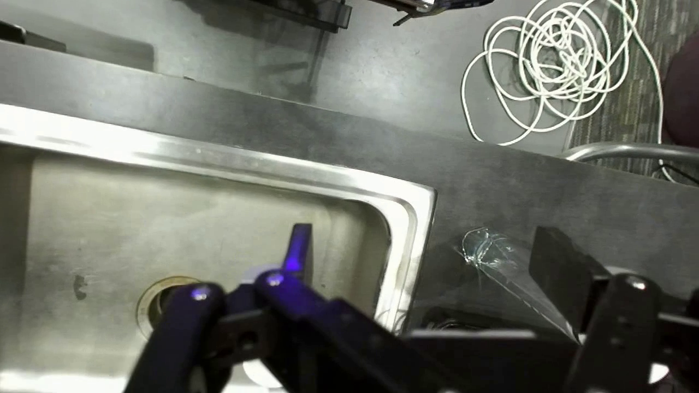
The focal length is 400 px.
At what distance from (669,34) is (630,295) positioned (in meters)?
1.869

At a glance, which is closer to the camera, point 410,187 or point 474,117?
point 410,187

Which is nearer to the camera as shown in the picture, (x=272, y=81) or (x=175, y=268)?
(x=175, y=268)

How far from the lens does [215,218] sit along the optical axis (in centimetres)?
54.7

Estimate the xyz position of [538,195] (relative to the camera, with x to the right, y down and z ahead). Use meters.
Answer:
(0.228, -0.002, 0.486)

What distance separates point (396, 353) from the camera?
0.260ft

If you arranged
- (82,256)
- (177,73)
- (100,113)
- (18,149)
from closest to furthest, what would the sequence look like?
1. (100,113)
2. (18,149)
3. (82,256)
4. (177,73)

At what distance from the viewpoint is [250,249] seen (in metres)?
0.563

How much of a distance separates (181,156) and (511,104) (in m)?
1.256

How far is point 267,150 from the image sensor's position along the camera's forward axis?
41.7cm

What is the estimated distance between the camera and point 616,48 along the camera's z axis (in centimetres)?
144.5

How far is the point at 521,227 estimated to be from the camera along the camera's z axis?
0.492 metres

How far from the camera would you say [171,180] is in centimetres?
52.8

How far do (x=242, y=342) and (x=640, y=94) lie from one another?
1838 mm

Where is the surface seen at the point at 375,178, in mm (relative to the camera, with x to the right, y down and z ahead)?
(28, -20, 440)

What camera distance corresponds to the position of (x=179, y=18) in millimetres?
1156

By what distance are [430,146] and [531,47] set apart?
3.789 feet

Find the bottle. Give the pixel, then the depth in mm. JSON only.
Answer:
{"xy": [494, 256], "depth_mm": 424}
